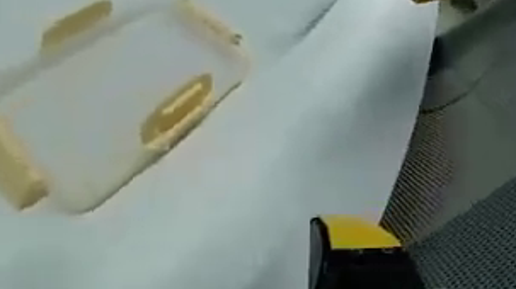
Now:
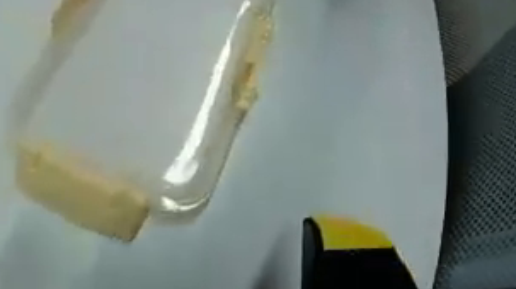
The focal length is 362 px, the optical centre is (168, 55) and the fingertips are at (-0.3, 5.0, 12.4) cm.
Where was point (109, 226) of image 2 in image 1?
[11, 193]
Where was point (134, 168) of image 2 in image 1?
[54, 164]
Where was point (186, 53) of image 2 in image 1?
[129, 98]
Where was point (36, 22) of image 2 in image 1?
[38, 37]
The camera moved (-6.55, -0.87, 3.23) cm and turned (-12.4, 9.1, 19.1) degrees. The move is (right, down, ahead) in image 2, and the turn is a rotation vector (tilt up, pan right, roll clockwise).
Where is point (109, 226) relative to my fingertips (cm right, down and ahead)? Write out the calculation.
In image 1: (11, 193)
Lens distortion: too large to triangulate
Estimated depth ≈ 14.8 cm
Right of the camera ≈ -2.6 cm
Down from the camera ≈ 7.7 cm
From the fingertips = (right, down, depth) − fingertips = (-2.6, 7.7, 14.8) − (-0.3, 5.0, 12.4) = (-2.3, 2.7, 2.4) cm
Between the fingers? no
